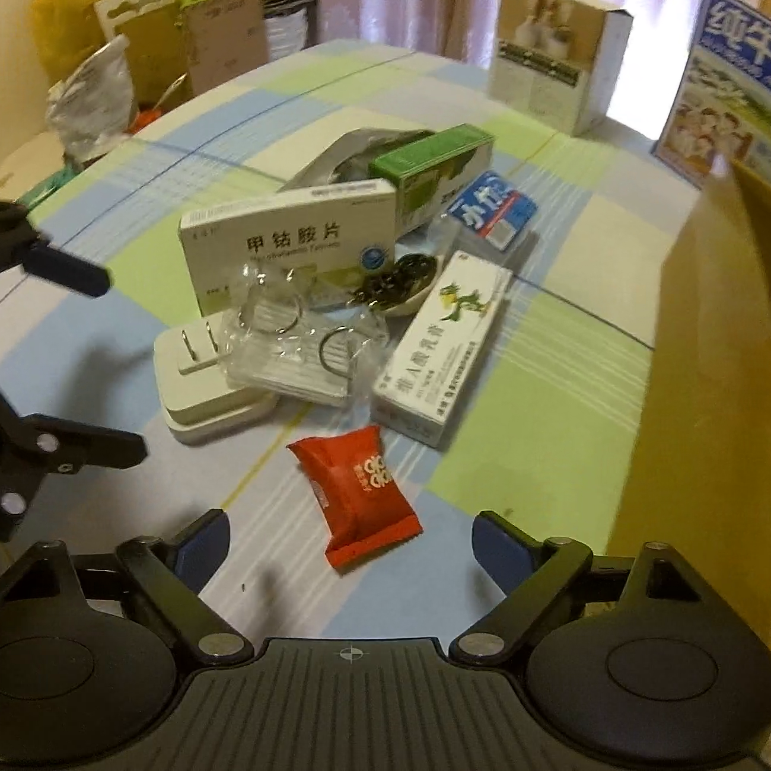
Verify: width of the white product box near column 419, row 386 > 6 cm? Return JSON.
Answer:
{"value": false}
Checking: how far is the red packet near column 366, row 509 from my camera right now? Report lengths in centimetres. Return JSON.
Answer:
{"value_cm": 18.9}
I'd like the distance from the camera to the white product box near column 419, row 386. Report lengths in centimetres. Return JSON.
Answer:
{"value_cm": 21.4}
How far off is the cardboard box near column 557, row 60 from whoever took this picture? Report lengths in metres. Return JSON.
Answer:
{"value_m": 0.344}
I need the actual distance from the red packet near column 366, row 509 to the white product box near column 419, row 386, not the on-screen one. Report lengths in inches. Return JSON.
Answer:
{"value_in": 2.6}
